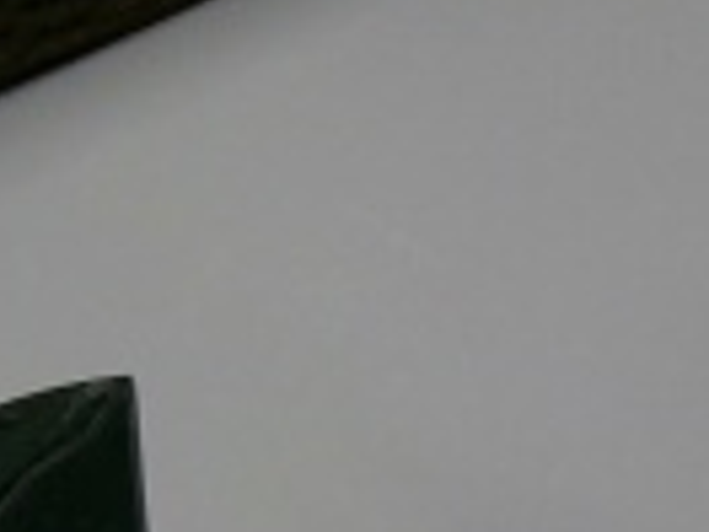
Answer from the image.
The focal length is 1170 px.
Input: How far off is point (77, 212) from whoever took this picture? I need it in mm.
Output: 384
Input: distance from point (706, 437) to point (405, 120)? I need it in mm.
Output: 173
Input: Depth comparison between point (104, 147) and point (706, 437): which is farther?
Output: point (104, 147)
